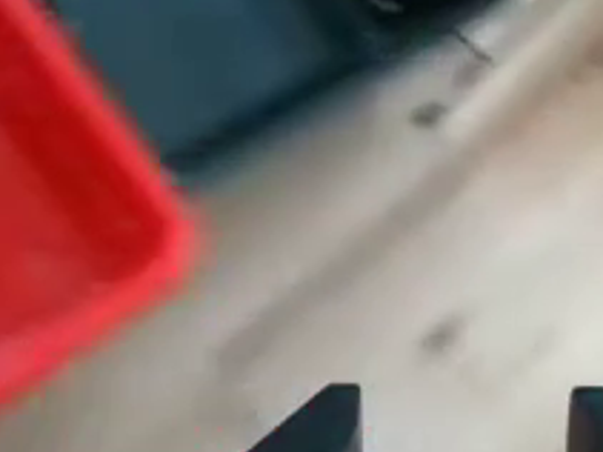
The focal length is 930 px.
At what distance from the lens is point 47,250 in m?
0.324

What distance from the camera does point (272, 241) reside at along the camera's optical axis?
37.7cm

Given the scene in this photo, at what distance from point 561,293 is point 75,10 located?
0.226 m

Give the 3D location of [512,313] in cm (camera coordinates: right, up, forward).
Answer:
(9.0, -3.7, 38.6)

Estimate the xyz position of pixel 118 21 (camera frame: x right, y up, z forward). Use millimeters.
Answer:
(-67, 75, 353)

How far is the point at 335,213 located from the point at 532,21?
0.446ft

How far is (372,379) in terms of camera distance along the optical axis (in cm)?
36.8

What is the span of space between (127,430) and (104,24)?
0.150 meters

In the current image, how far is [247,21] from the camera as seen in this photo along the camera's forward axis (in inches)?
14.38

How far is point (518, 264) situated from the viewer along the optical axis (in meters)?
0.392

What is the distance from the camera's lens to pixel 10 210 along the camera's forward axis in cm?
32.6

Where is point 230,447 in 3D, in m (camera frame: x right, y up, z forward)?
(-0.026, -0.085, 0.353)

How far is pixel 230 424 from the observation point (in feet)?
1.164

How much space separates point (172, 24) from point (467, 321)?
166 millimetres

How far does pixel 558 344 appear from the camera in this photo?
38.6 centimetres

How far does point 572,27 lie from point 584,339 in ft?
0.485

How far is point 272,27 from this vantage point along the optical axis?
36.6 cm

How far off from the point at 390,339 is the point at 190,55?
135 millimetres
